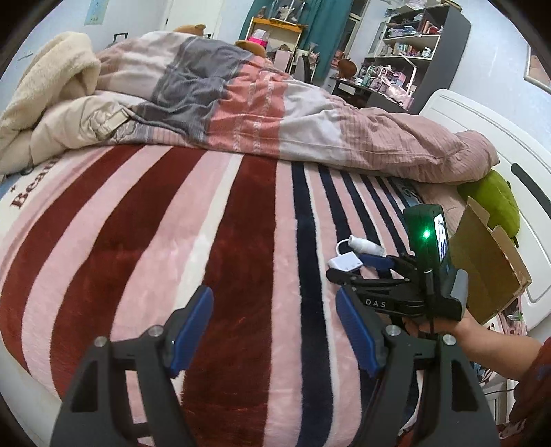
### Depth check: which is nearer the camera, the surface at [442, 170] or the surface at [150, 188]?
The surface at [150, 188].

### Depth check: which is nearer the camera, the surface at [269, 66] or the surface at [329, 259]?
The surface at [329, 259].

### Depth check: which is nearer the camera, the surface at [416, 332] or the surface at [181, 367]?
The surface at [181, 367].

### What's the camera's distance to the surface at [380, 266]?
28.0 centimetres.

### Give me the direct distance from the surface at [442, 170] to the surface at [416, 332].
58.3 centimetres.

